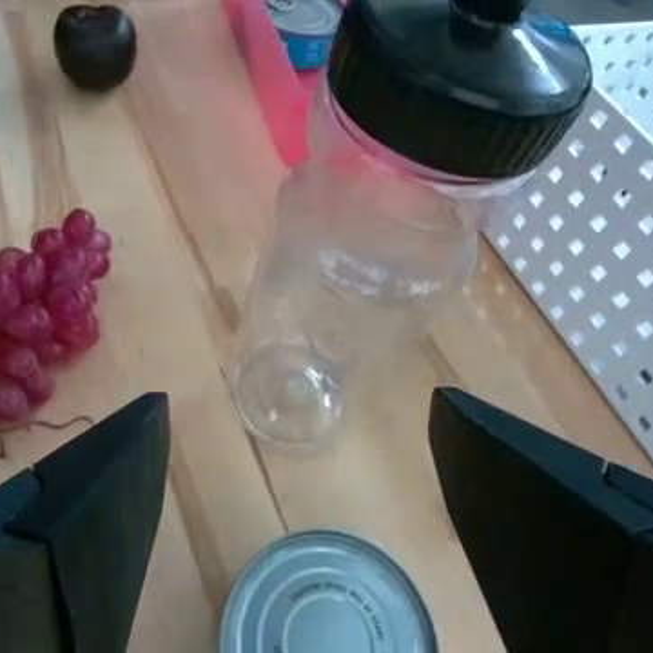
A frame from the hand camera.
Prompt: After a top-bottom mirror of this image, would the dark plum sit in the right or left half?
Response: left

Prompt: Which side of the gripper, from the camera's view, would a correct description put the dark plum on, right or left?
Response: left

